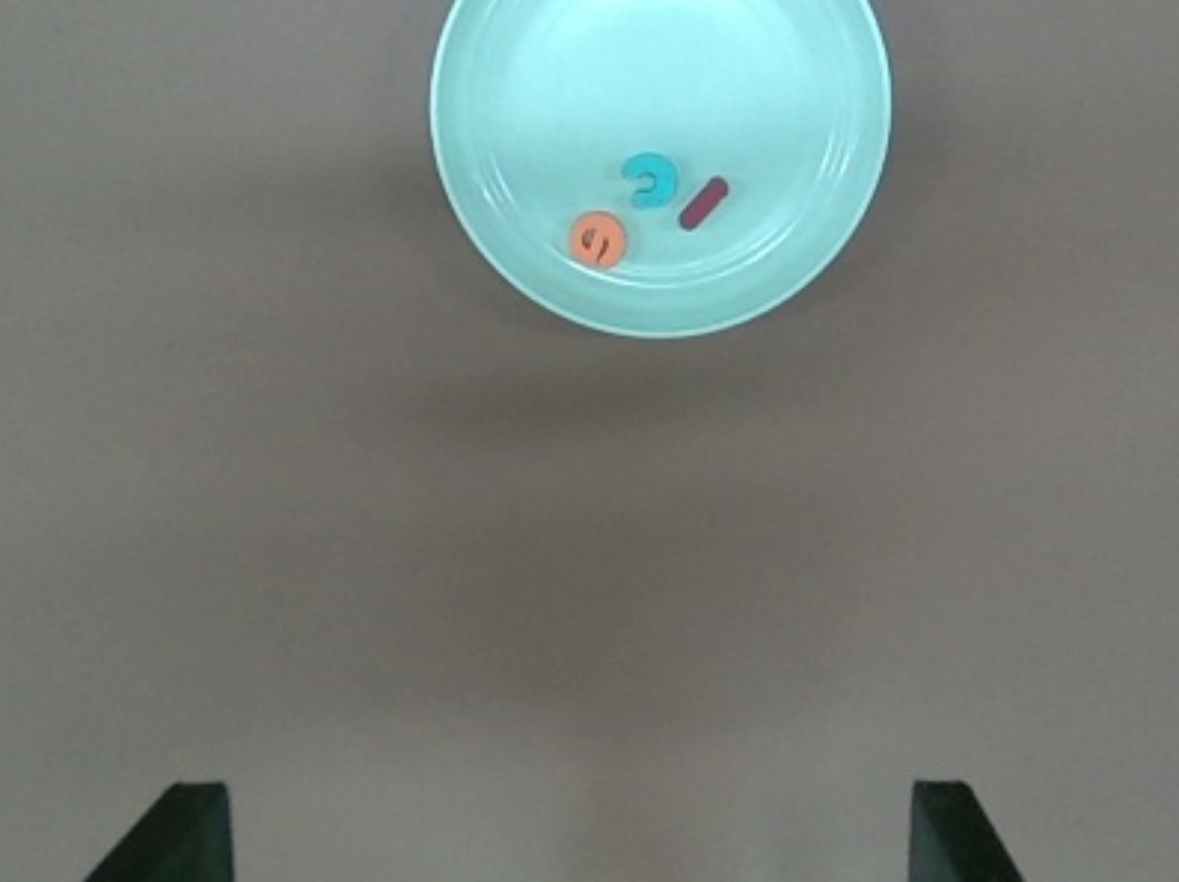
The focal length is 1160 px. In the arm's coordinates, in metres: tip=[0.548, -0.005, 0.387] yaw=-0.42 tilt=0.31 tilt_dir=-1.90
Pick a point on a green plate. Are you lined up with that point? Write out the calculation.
Green plate: pixel (660, 19)
Where the gripper would land: (597, 181)
Gap right in the picture ≈ 0.029 m
Gap up in the picture ≈ 0.070 m
Picture right, in the arm's axes = (cos(yaw), sin(yaw)) = (cos(-0.42), sin(-0.42)) = (0.913, -0.408)
Picture up, in the arm's axes = (-sin(yaw), cos(yaw)) = (0.408, 0.913)
Move = gap right × picture right + gap up × picture up = 0.029 × (0.913, -0.408) + 0.070 × (0.408, 0.913) = (0.055, 0.052) m
Goal = tip + move = (0.548, -0.005) + (0.055, 0.052) = (0.603, 0.047) m
Length of the move = √(0.055² + 0.052²) = 0.076 m
Lined up (within 0.02 m)? 0.076 ≥ 0.02, so no
